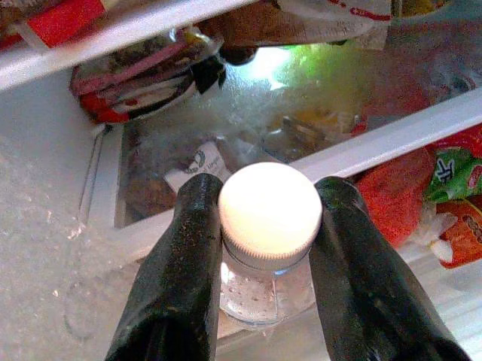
> Say someone nudges the green packet at pixel (456, 178) straight away from the middle of the picture. Would it slide left or right?
[A] right
[B] left
A
> If I poke the left side of the green packet at pixel (456, 178), as seen in the image, does it move closer to the white cap at pixel (269, 203)?
[A] no
[B] yes
A
> In 'the white cap at pixel (269, 203) is ___ the camera than the green packet at pixel (456, 178)', which phrase, farther from or closer to, would make the sentence right?
[A] closer to
[B] farther from
A
> To stretch a string straight from the camera to one object, which needs the longer string, the green packet at pixel (456, 178) or the white cap at pixel (269, 203)?
[A] the white cap
[B] the green packet
B
> Suppose the planner mirrors the frame horizontally. Which side, right or left, holds the red bag at pixel (392, 188)?
[A] left
[B] right
A
